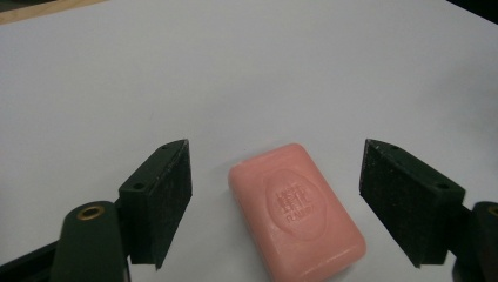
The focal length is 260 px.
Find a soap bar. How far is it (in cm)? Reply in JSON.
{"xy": [307, 235], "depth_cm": 13.2}
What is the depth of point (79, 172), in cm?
17.6
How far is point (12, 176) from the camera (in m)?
0.171
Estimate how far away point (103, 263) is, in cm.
4.9
